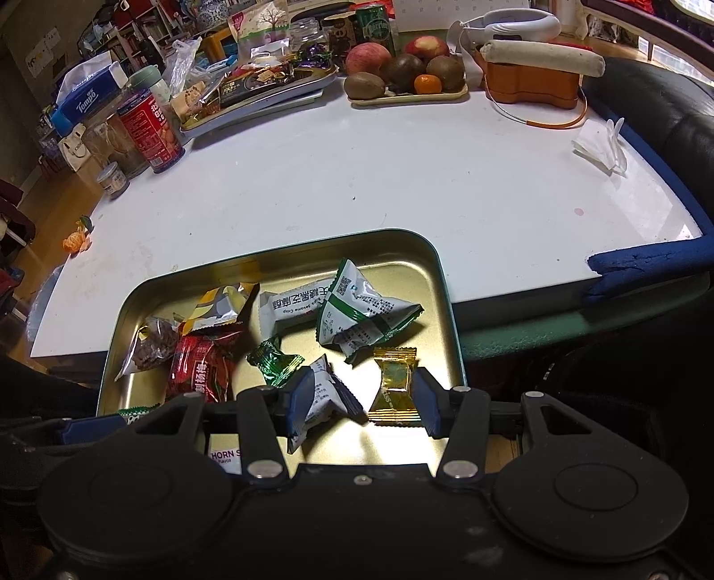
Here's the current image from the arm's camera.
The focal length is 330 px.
Estimate the extra distance from the camera to the spot at pixel (x=413, y=211) compared with the gold-wrapped candy at (x=395, y=386). 0.099 metres
Estimate the extra distance from the camera to the small green foil candy at (x=272, y=362) compared with the spot at pixel (x=479, y=536). 0.183 metres
Estimate the extra distance from the camera to the white tabletop at (x=379, y=179) compared with the green-and-white pyramid packet at (x=362, y=312). 0.133 metres
what is distance between the shallow gold metal tray at (x=442, y=286) and the fruit plate at (x=402, y=98) 0.348 metres
Find the depth of the fruit plate at (x=402, y=98). 0.430 metres
How far back from the lens is the white printed packet at (x=324, y=395)? 0.195 metres
In this picture, how far from the camera is the white sesame crisp bar at (x=295, y=304)? 0.246 metres
